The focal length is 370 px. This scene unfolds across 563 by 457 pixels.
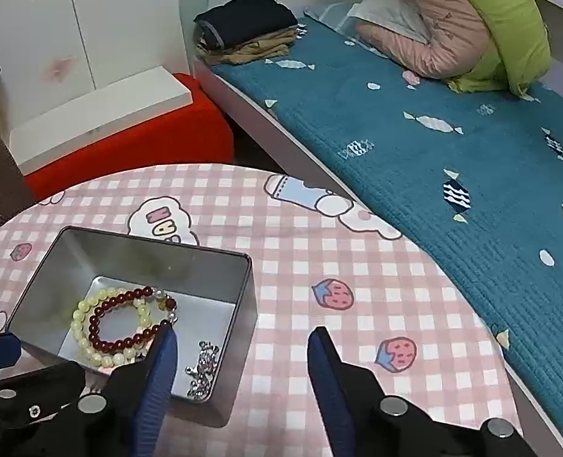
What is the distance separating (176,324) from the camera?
26.0 centimetres

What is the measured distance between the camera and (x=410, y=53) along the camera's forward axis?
110.3cm

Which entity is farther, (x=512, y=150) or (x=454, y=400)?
(x=512, y=150)

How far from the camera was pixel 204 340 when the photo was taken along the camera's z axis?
0.827 ft

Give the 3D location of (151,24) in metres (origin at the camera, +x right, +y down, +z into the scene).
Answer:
(-0.454, -0.757, 1.152)

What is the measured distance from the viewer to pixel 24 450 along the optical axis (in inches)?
2.29

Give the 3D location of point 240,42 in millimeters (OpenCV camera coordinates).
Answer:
(-121, -614, 1107)

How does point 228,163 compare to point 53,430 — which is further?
point 228,163

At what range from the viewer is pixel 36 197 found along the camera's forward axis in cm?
95.4

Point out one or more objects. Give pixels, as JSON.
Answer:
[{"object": "red bead bracelet", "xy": [128, 327]}]

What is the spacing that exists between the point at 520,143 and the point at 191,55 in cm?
118.7

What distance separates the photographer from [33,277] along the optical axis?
20.6 cm

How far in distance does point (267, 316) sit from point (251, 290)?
5.4 cm

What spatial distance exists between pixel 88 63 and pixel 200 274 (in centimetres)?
124.2

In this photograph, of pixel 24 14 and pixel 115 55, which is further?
pixel 115 55

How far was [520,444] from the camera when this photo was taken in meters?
0.059

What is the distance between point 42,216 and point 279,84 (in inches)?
34.03

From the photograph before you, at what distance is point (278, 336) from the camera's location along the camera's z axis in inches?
10.12
